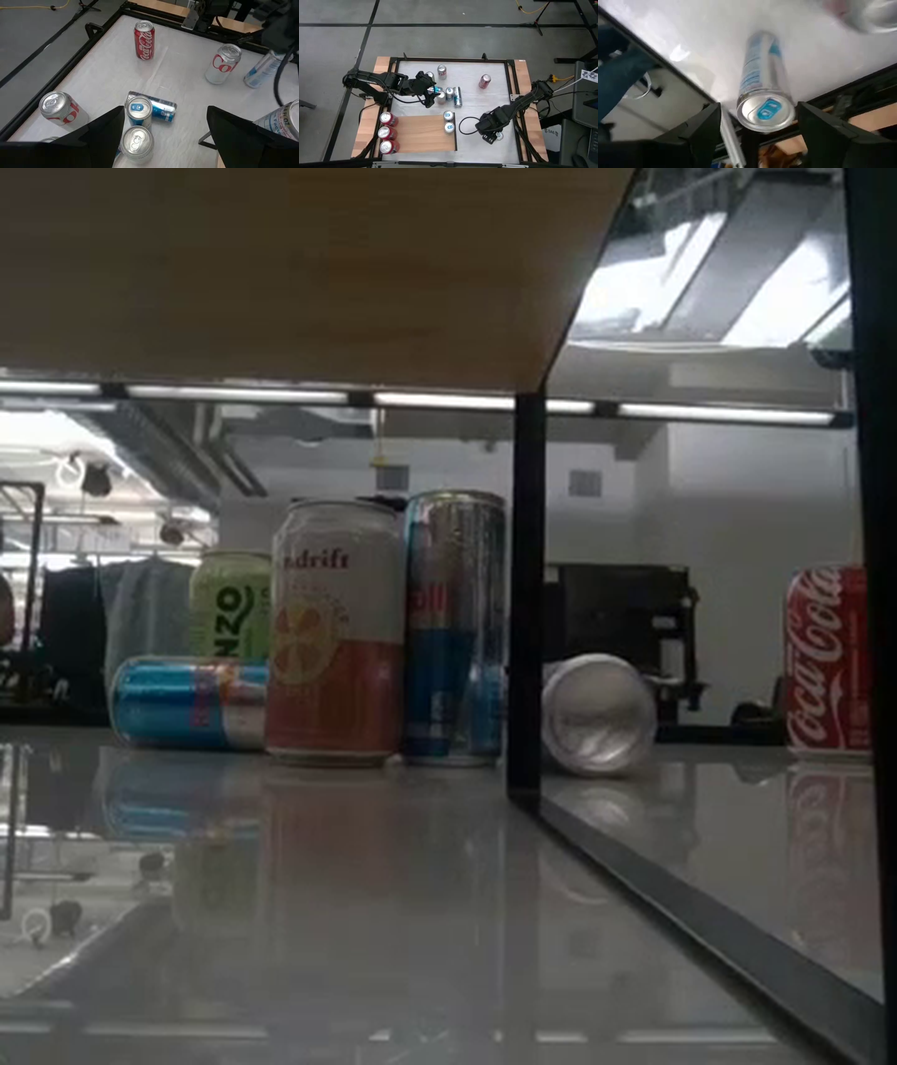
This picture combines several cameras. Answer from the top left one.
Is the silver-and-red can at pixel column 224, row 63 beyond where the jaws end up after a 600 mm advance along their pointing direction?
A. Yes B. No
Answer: B.
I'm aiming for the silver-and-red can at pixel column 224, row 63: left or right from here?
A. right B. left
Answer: A.
